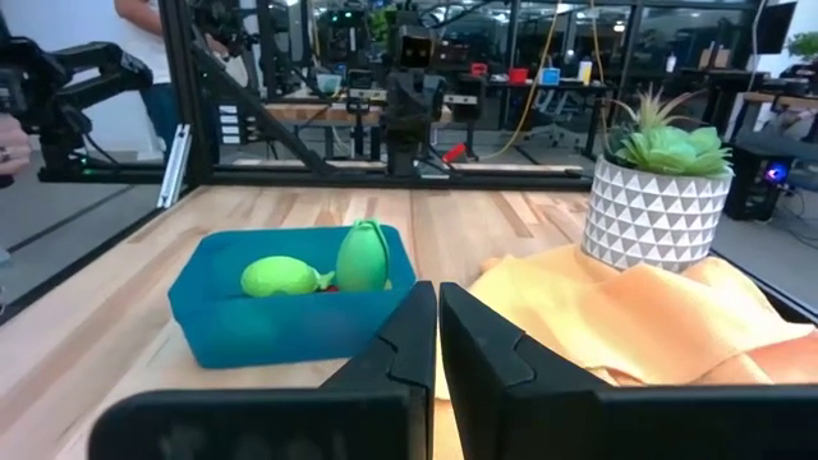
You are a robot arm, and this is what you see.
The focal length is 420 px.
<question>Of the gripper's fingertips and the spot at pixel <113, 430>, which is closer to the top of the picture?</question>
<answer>The gripper's fingertips.</answer>
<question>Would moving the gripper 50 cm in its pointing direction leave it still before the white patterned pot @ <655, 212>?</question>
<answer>Nope.</answer>
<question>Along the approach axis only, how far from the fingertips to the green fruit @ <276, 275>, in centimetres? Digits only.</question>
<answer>22.6</answer>
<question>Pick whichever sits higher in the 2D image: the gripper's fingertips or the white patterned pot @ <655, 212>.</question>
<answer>The white patterned pot @ <655, 212>.</answer>
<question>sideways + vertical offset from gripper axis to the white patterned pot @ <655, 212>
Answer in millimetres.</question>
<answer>239 to the right; 76 down</answer>
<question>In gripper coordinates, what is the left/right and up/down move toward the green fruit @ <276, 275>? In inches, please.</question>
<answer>4.9 to the left; 4.2 down</answer>
